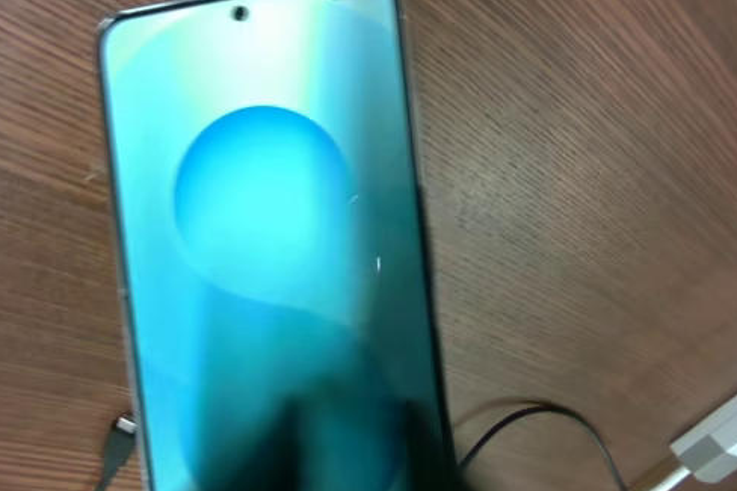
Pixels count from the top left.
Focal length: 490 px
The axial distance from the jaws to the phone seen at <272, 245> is 2 centimeters.
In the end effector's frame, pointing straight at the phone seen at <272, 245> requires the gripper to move up.
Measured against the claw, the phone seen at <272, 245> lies left.
